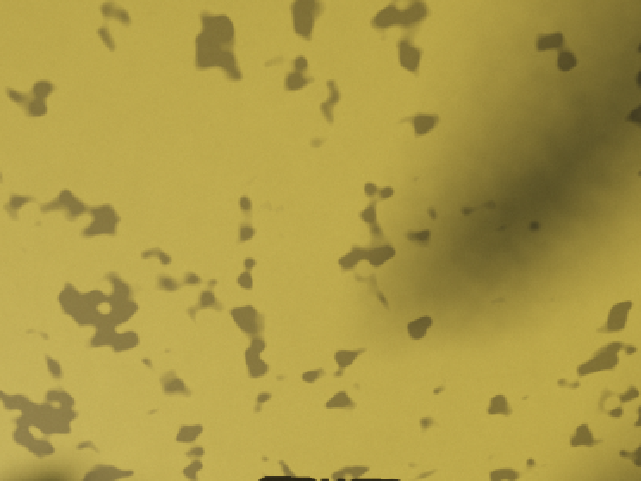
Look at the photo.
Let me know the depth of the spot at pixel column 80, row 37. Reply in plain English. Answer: Depth: 86 mm.
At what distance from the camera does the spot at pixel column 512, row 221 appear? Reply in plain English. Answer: About 96 mm.
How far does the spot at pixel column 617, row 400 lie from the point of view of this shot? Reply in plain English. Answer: I'd say 108 mm.
